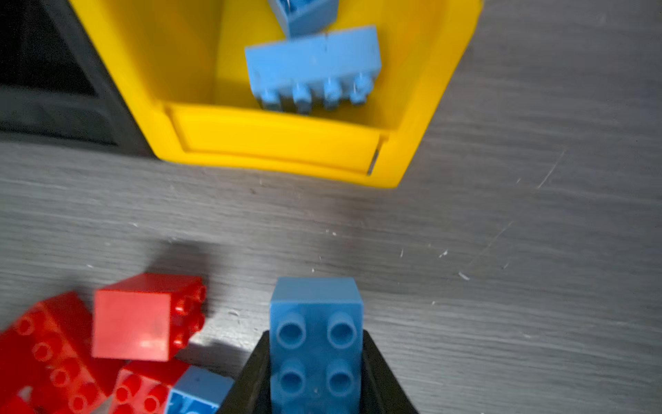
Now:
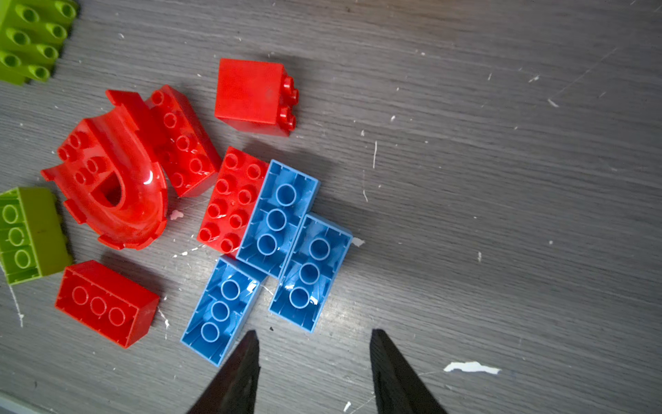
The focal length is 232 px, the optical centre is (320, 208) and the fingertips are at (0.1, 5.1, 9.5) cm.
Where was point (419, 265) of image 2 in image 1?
out of view
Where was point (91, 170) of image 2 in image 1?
out of view
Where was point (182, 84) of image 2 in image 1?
[69, 277]
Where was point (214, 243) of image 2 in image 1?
out of view
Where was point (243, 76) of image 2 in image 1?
[124, 310]
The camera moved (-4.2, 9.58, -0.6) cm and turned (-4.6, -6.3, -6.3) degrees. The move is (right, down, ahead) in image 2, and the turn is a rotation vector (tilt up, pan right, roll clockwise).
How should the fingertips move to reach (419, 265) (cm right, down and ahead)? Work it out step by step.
Same point in image 1: out of view, so can't triangulate
Depth by eye: about 15.5 cm
Right of the camera: about 6.6 cm
Down from the camera: about 3.6 cm
Offset = (right, down, depth) - fingertips = (6.6, 3.6, 15.5) - (0.1, 5.1, 9.5) = (6.5, -1.5, 6.0) cm
Between the fingers? no
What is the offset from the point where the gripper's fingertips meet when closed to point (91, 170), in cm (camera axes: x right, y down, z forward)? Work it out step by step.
Same point in image 1: out of view, so can't triangulate
Depth by eye: about 14.6 cm
Right of the camera: about -14.5 cm
Down from the camera: about -2.2 cm
Offset = (right, down, depth) - fingertips = (-14.5, -2.2, 14.6) - (0.1, 5.1, 9.5) = (-14.6, -7.3, 5.1) cm
Between the fingers? no
